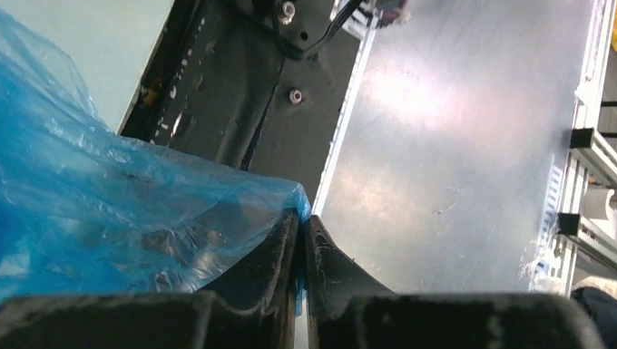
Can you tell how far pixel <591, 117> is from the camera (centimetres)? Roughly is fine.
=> 58
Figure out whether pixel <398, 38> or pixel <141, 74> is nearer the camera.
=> pixel <141, 74>
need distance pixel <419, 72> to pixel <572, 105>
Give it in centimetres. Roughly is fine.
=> 33
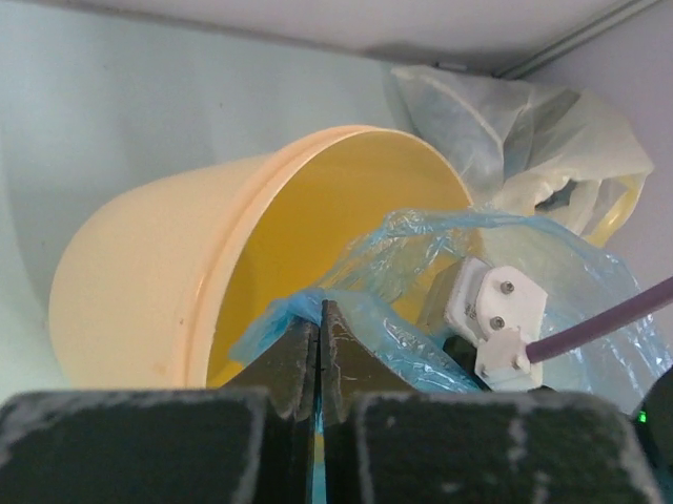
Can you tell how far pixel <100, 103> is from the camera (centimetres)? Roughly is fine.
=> 42
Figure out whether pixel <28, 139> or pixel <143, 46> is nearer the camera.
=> pixel <28, 139>
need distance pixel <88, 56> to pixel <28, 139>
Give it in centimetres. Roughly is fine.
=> 10
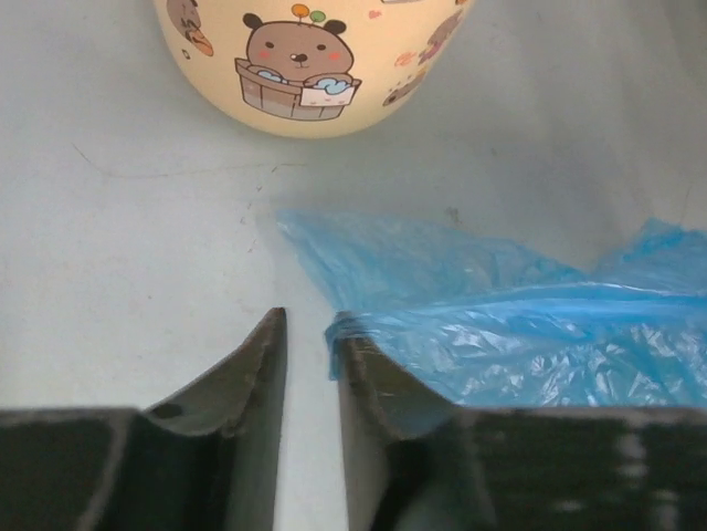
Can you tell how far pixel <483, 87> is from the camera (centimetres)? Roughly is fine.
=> 41
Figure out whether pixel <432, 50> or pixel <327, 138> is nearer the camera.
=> pixel <432, 50>
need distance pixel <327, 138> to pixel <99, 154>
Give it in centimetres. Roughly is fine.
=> 16
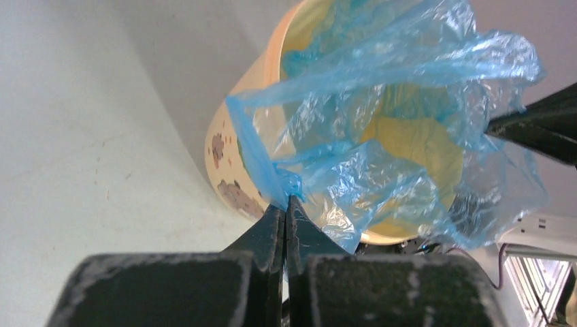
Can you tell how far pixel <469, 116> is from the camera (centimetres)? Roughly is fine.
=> 29
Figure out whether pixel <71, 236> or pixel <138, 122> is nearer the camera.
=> pixel <71, 236>
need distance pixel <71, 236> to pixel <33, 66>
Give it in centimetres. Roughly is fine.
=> 20
